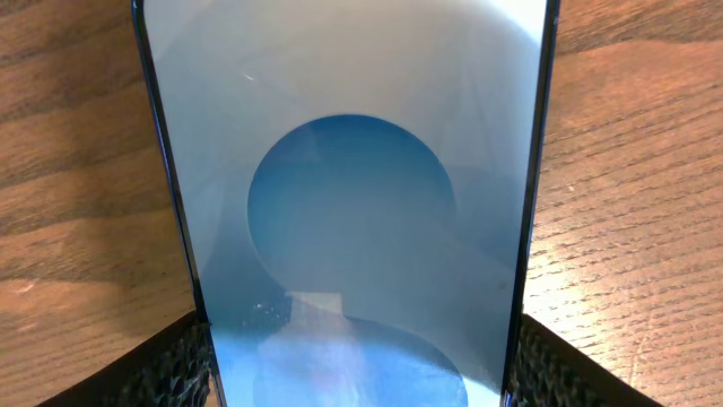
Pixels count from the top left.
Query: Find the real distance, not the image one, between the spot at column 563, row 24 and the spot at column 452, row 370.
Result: Just about 0.082 m.
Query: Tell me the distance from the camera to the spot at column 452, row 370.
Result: I'd estimate 0.092 m.
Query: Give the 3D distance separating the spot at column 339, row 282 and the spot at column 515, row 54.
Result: Around 0.061 m.
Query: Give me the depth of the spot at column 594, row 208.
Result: About 0.084 m from the camera.
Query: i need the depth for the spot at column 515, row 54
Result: Approximately 0.073 m.
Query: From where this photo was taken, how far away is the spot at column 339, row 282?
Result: Its depth is about 0.086 m.
